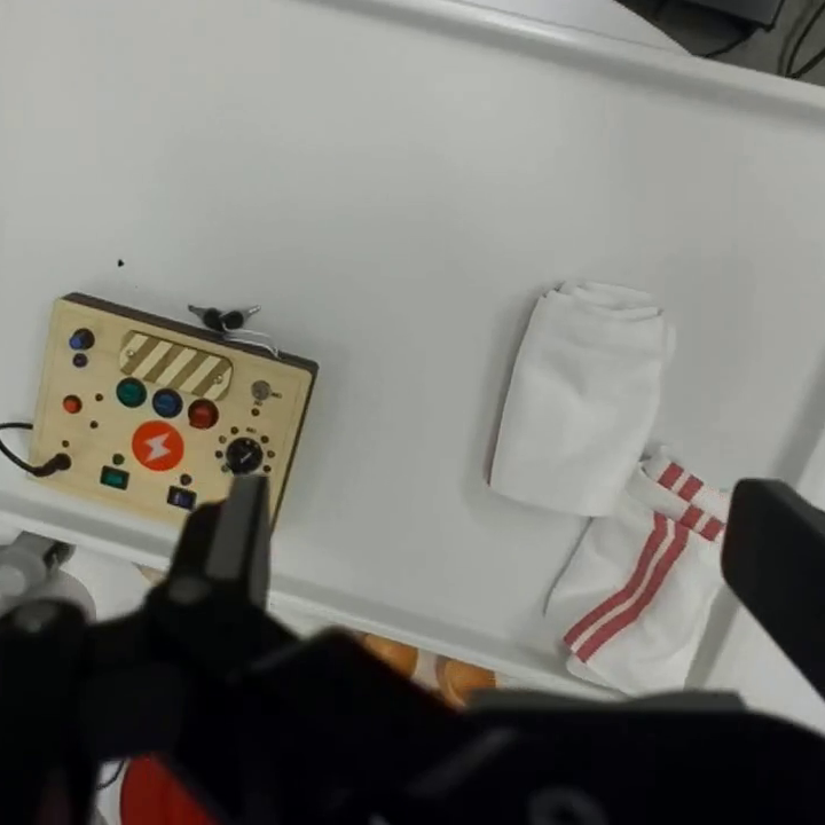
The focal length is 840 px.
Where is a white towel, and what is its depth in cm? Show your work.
Position in the image: (581, 405)
Opposite edges: (555, 509), (611, 285)
Apparent size = √((611 - 555)² + (509 - 285)²) = 231 px
True size ≈ 15.8 cm
Depth = focal length × true size / apparent size = 840 × 15.8 / 231 = 57.5 cm
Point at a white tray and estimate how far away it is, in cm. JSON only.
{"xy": [362, 164], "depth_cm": 57.9}
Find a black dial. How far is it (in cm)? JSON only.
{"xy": [245, 454], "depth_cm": 61.5}
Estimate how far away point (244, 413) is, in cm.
60.6
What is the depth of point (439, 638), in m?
0.650
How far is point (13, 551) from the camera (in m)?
0.660
